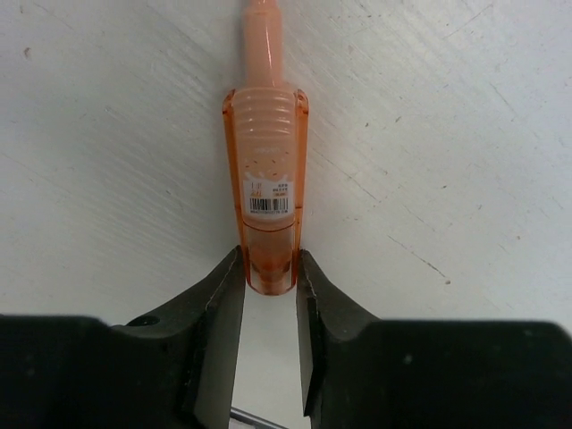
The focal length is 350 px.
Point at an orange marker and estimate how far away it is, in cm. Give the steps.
Location: (264, 113)
Opposite edges: (227, 147), (306, 147)
Apparent size = 306 - 227 = 79 px
Actual size: about 2.6 cm
Distance = focal length * actual size / apparent size = 350 * 2.6 / 79 = 11.5 cm
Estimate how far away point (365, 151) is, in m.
0.126
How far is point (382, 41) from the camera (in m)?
0.106
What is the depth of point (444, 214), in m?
0.142
